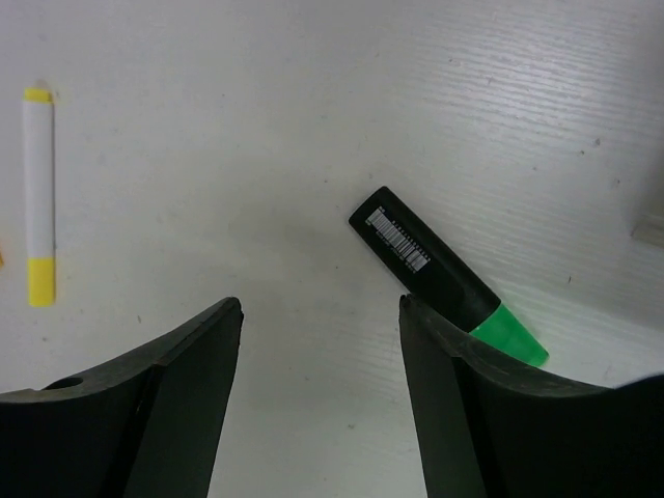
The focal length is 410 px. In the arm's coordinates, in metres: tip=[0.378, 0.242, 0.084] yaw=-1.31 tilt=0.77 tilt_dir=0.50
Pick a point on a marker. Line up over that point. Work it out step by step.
Marker: pixel (37, 101)
Spot straight below the gripper: (348, 276)
Offset right in the image ≈ -0.167 m
Offset up in the image ≈ 0.092 m
Image right, in the arm's axes = (cos(yaw), sin(yaw)) = (cos(-1.31), sin(-1.31)) = (0.258, -0.966)
Image up, in the arm's axes = (-sin(yaw), cos(yaw)) = (0.966, 0.258)
Move = offset right × image right + offset up × image up = -0.167 × (0.258, -0.966) + 0.092 × (0.966, 0.258) = (0.046, 0.185) m
Target = tip + move = (0.378, 0.242) + (0.046, 0.185) = (0.424, 0.427) m
Distance to move = √(0.046² + 0.185²) = 0.191 m
Lined up before the move (within 0.02 m)? 0.191 ≥ 0.02, so no
